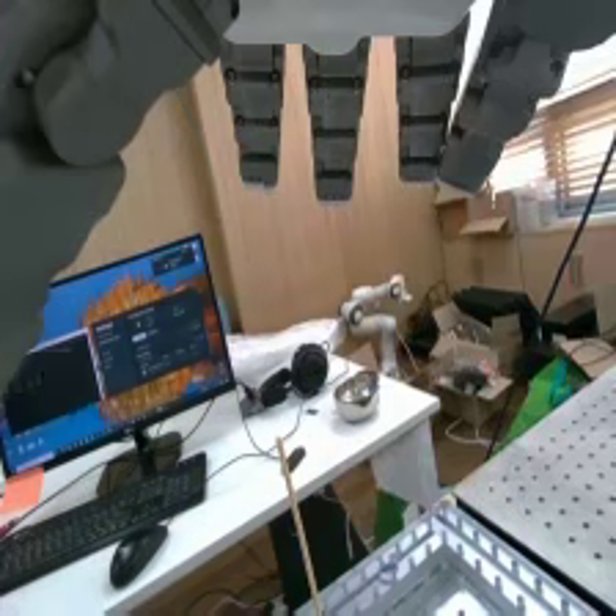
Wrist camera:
When you look at this picture and think about how far things are from the camera, which would you say is nearer, the point at [160, 449] or the keyboard at [103, 518]?
Options: the point at [160, 449] | the keyboard at [103, 518]
Answer: the keyboard at [103, 518]
Checking: how far is the monitor at [136, 345] from my camera right now?
Options: 20.6 in | 37.5 in
Answer: 37.5 in
How far away does the point at [559, 540] sit from the point where this was shot?
Options: 15.6 in | 24.7 in
Answer: 15.6 in
distance from camera to the point at [185, 284]?
Options: 38.9 in | 64.0 in | 173.4 in | 105.3 in
Answer: 38.9 in
Could you estimate how far the point at [361, 221] is from the camera?
Options: 202.1 in | 120.8 in
Answer: 120.8 in
What's the spatial distance between the monitor at [136, 345] and the keyboard at [103, 518]?
Options: 12.2 in | 33.8 in | 56.1 in | 20.3 in
Answer: 12.2 in
